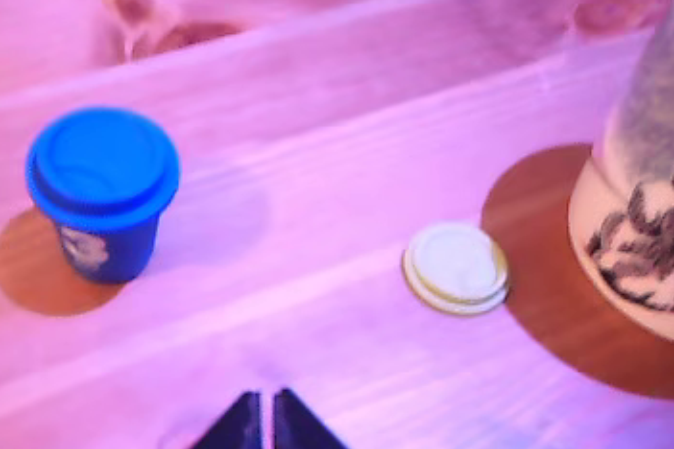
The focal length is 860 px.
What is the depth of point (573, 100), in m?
0.288
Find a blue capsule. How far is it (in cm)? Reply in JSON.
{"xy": [104, 189], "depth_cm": 20.3}
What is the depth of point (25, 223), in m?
0.245
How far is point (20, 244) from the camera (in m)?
0.241
